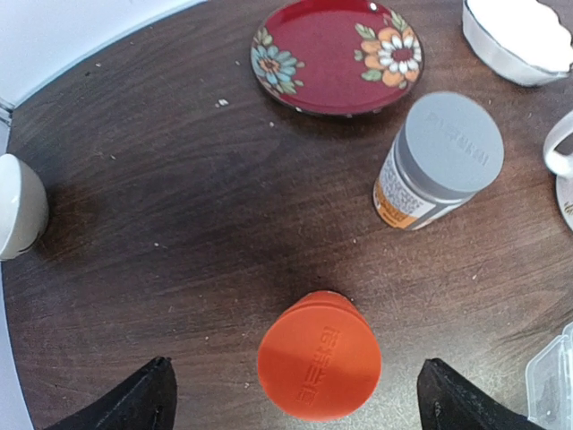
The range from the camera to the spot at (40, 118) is 301 mm.
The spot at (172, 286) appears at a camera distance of 236 mm.
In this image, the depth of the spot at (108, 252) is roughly 249 mm.
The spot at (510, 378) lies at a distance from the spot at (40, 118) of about 618 mm.
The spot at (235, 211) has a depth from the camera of 240 mm.
